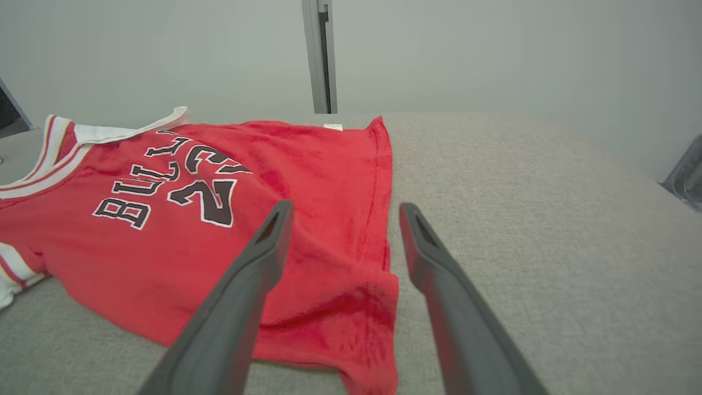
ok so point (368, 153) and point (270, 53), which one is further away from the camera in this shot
point (270, 53)

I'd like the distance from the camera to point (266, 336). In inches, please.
6.1

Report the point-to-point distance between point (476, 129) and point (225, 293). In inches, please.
14.9

